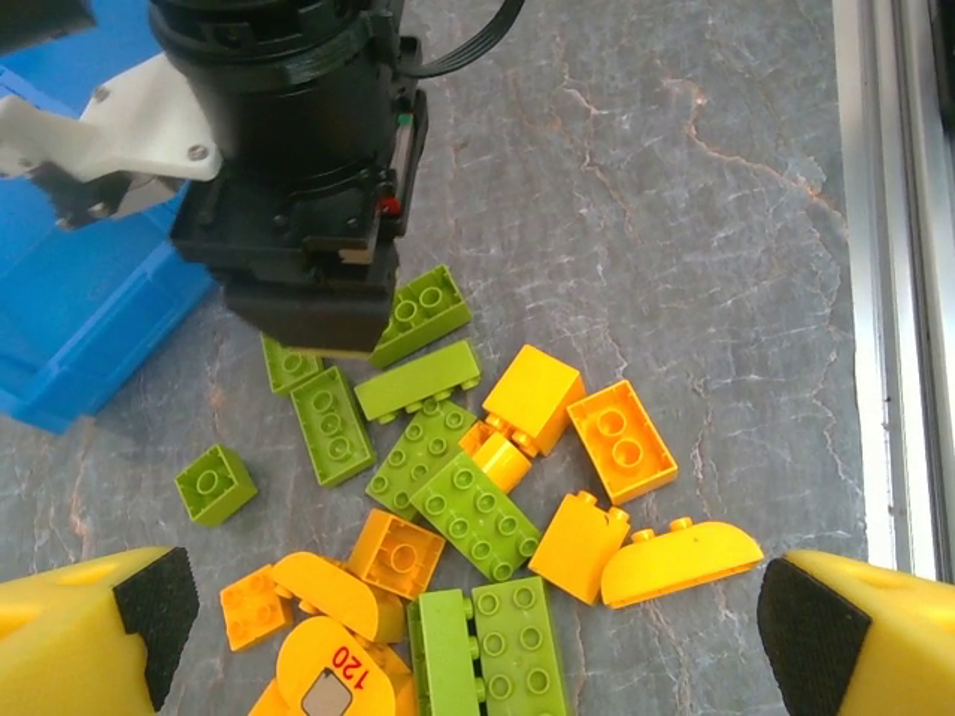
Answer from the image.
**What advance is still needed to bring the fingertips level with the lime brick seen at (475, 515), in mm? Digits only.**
139

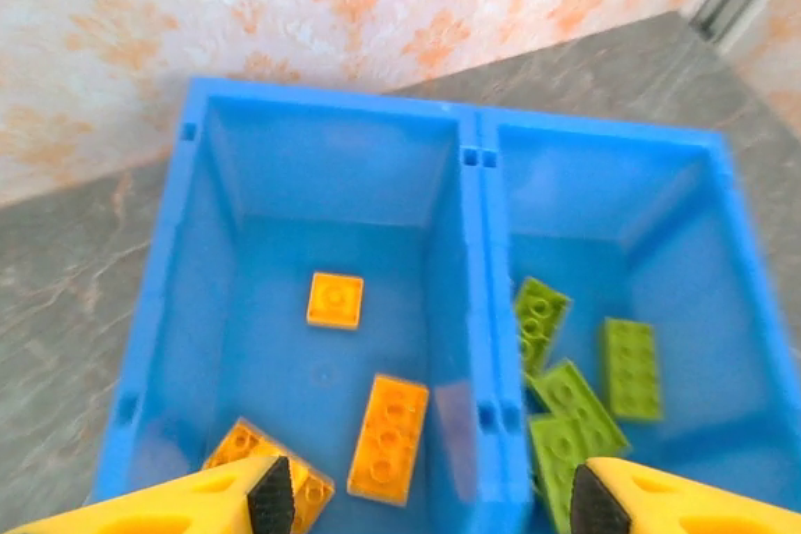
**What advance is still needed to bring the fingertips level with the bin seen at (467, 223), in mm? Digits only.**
186

